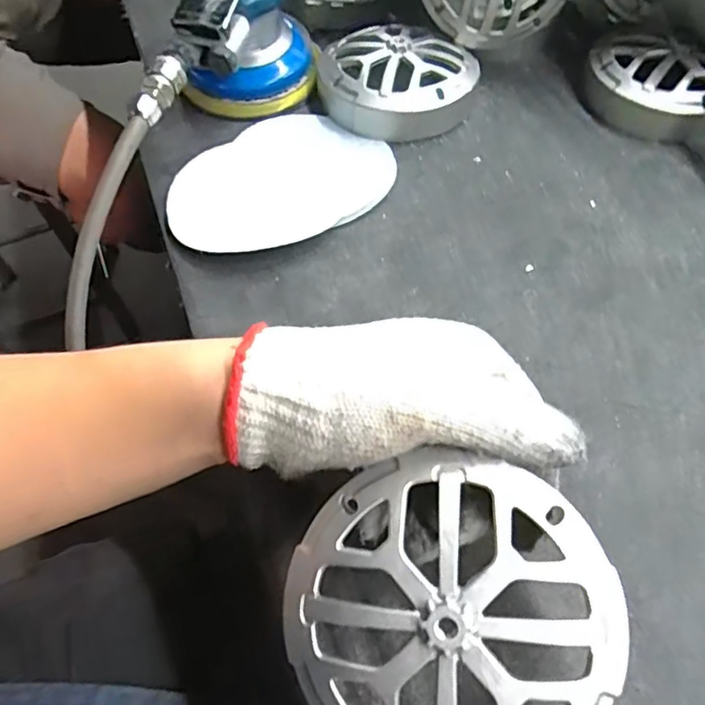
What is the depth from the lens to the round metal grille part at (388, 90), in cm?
45.2
